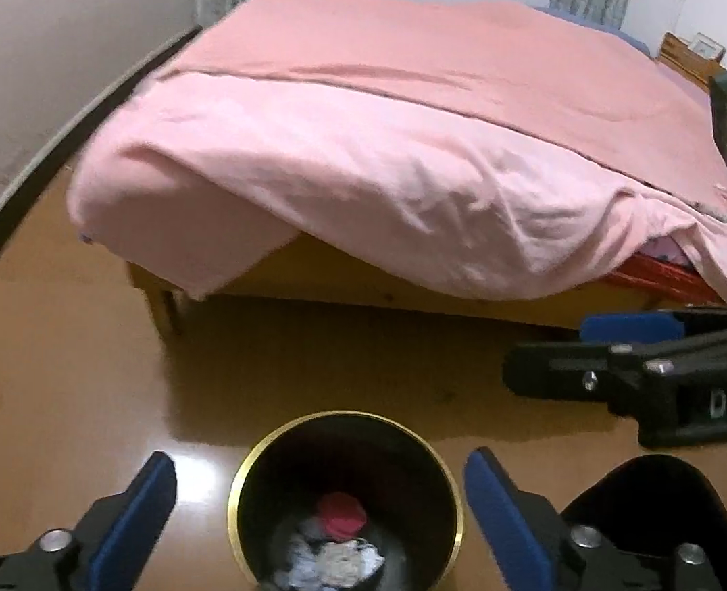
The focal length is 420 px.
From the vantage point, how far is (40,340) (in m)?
0.656

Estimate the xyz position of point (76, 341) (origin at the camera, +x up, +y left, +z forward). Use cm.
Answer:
(-7.7, 56.5, 67.6)

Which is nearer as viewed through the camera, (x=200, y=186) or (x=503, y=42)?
(x=200, y=186)

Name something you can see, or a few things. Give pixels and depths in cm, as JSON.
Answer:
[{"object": "crumpled paper", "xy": [331, 565], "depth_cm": 49.0}, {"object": "glossy brown wooden floor", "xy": [58, 379], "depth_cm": 61.3}, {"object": "black bin", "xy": [241, 494], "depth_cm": 35.9}, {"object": "wooden-framed bed", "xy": [287, 291], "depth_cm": 63.0}, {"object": "rumpled pink sheet", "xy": [382, 130], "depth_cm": 51.7}]

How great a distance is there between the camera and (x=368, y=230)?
46.4 cm

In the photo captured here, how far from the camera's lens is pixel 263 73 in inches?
25.46

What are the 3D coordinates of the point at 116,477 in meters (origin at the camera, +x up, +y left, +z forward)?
(-0.285, 0.391, 0.530)

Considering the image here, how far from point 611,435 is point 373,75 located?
907 mm

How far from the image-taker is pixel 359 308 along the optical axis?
0.867 metres

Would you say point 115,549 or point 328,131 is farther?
point 328,131

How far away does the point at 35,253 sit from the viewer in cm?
80.7

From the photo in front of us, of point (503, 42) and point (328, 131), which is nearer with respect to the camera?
point (328, 131)

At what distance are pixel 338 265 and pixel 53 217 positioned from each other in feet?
2.914

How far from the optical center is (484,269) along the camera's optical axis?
520 mm

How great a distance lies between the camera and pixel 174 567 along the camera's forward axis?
0.465m

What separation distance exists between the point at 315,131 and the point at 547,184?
309mm

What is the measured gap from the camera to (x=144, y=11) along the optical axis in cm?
142.0

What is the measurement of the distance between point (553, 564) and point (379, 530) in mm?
574
